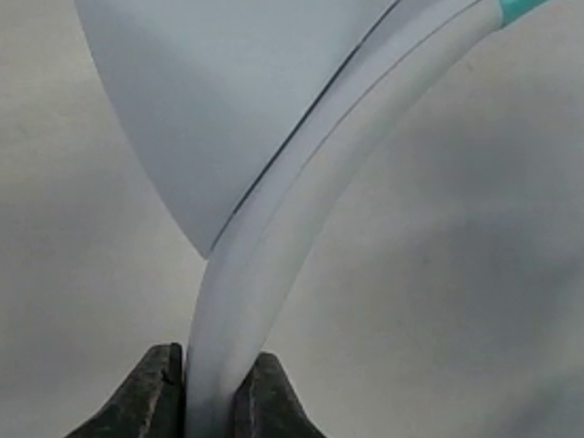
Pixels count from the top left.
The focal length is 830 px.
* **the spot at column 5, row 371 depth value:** 22.5 centimetres
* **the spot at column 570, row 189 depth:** 26.2 centimetres
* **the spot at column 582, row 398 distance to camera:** 26.7 centimetres
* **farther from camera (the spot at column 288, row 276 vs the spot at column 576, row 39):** The spot at column 576, row 39
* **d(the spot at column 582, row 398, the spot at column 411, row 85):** 18.4 centimetres
